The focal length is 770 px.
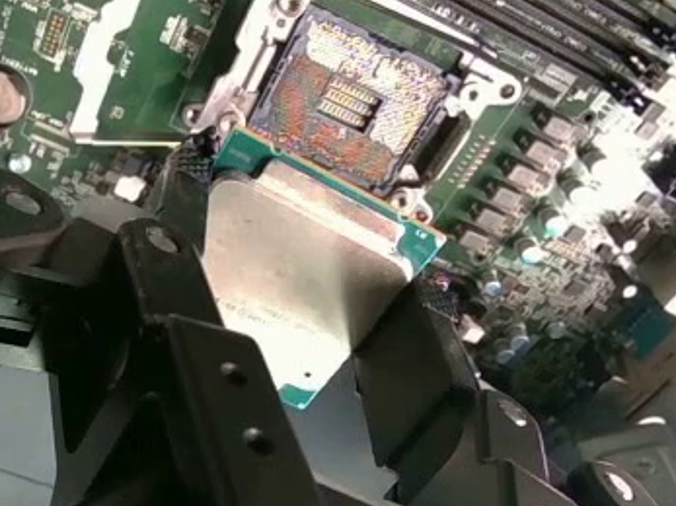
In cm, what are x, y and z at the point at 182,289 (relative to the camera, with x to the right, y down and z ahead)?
(-2.2, 0.5, 10.6)

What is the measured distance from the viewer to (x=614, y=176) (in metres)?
0.302

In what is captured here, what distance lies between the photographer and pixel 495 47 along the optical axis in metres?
0.269

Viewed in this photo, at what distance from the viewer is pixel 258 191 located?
0.455ft

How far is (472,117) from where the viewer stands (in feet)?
0.910

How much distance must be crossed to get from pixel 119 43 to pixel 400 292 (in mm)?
157

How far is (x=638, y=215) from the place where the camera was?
1.022ft

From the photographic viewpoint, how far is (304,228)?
0.471 ft

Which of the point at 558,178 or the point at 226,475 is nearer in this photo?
the point at 226,475

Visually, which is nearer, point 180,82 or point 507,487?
point 507,487

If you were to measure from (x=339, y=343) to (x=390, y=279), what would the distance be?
0.64 inches

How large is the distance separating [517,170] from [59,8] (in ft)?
0.557

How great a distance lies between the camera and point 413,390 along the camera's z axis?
0.139 meters

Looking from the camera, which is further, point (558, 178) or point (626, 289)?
point (626, 289)

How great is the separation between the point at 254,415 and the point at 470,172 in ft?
0.736

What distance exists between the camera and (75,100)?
10.58 inches

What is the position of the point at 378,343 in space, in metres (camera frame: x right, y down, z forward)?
(0.008, 0.018, 0.153)

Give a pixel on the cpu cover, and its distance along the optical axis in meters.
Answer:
(115, 65), 0.263 meters
